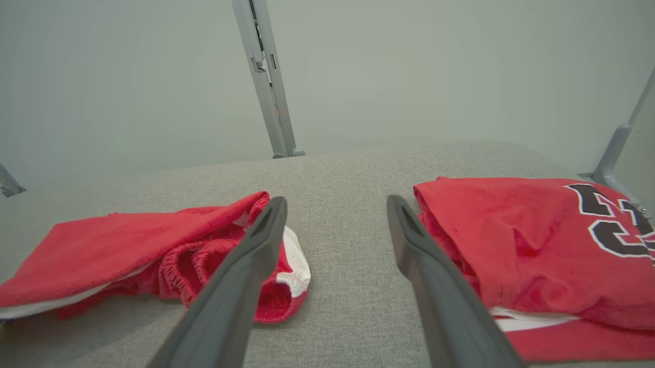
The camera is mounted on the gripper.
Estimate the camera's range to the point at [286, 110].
69.7 centimetres
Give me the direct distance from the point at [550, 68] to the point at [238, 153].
86.1 centimetres
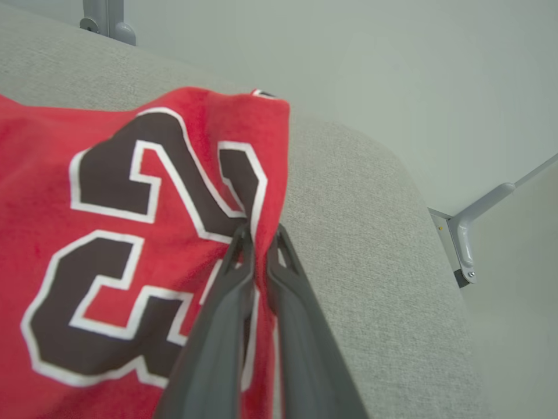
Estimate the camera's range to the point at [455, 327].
21.1 centimetres
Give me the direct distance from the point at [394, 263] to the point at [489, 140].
62.1 centimetres
